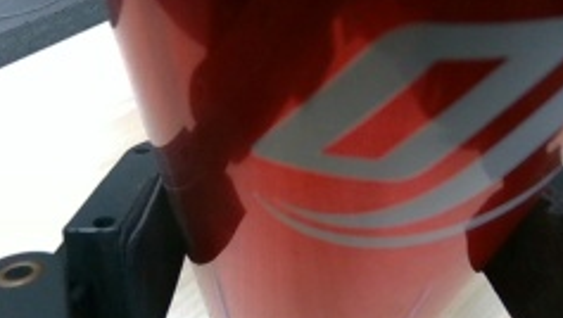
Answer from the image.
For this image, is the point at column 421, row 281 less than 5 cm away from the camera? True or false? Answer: false
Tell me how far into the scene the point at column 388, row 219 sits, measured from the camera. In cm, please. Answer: That's 5.9 cm.
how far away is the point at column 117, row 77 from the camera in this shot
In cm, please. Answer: Close to 43.1 cm.
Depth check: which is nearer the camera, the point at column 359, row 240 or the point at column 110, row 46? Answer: The point at column 359, row 240 is closest.
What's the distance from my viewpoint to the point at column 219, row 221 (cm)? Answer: Around 6.7 cm.
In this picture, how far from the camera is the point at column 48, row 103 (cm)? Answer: Estimated at 40.9 cm.
